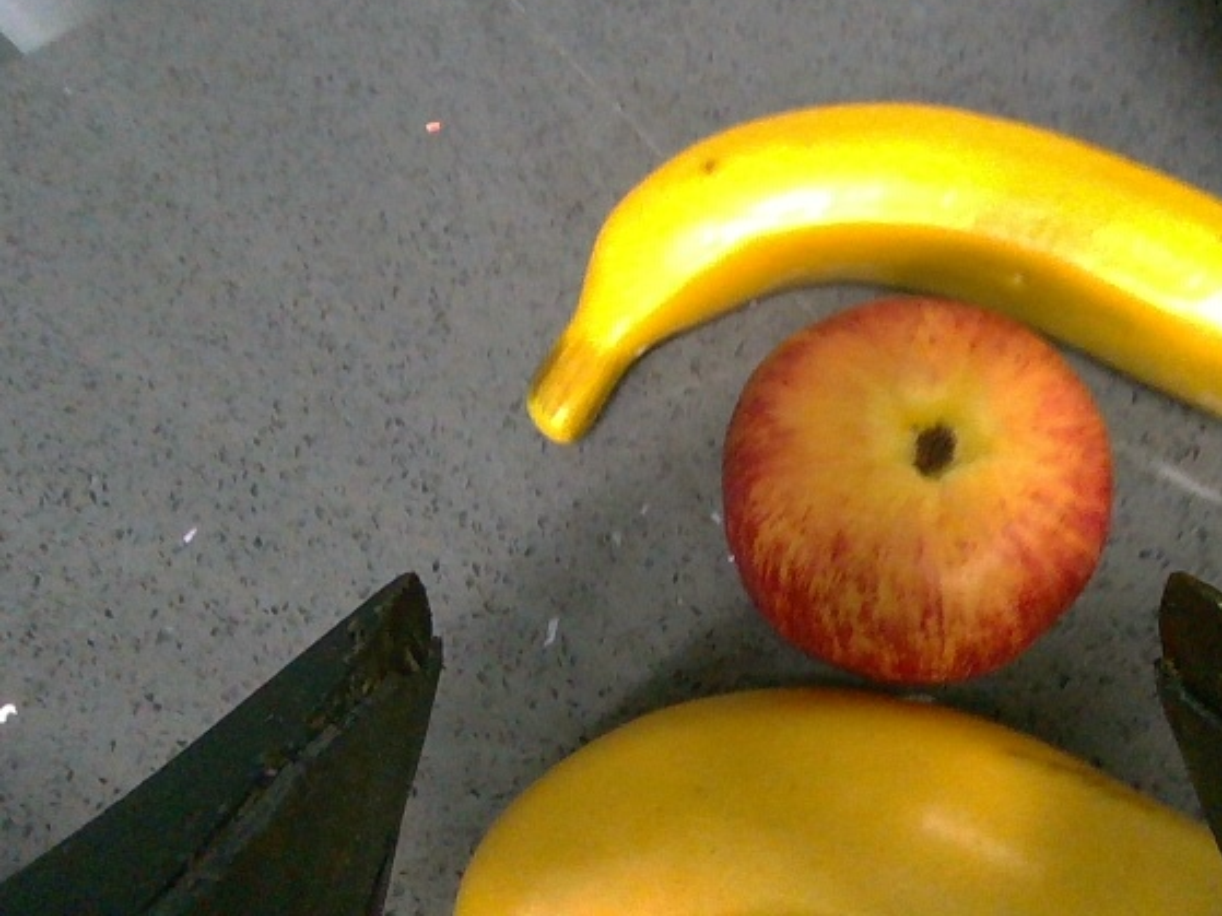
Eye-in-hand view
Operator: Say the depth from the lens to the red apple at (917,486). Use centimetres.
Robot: 13.7 cm
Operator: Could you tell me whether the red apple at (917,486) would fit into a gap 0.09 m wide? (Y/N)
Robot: Y
